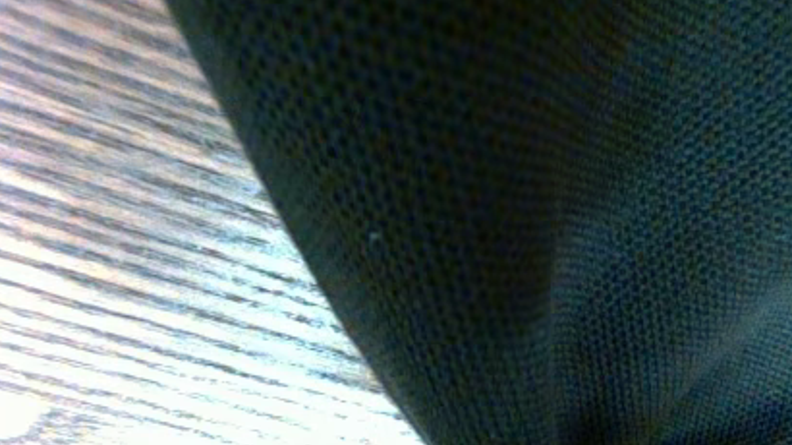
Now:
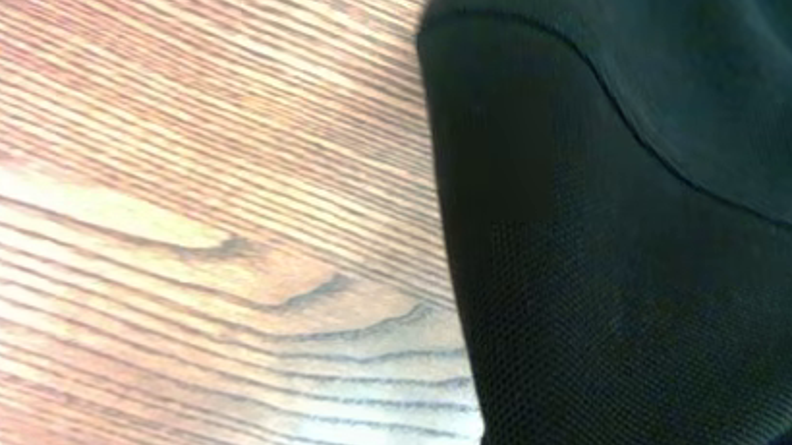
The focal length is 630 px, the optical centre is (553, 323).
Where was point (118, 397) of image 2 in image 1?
out of view
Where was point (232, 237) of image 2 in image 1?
out of view
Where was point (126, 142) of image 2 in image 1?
out of view
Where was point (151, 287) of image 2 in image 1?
out of view
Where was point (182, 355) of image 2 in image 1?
out of view
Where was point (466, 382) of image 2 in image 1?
out of view
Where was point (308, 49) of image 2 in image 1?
out of view
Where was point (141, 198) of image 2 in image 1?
out of view
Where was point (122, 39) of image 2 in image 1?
out of view
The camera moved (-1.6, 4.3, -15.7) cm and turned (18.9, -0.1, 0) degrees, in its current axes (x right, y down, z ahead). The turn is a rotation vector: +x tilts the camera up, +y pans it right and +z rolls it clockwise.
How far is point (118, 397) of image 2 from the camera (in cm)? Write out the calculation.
Match in image 1: out of view, so can't triangulate
Depth by eye ≈ 23.7 cm
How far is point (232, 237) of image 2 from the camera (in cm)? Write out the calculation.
Match in image 1: out of view, so can't triangulate
Depth by eye ≈ 22.1 cm
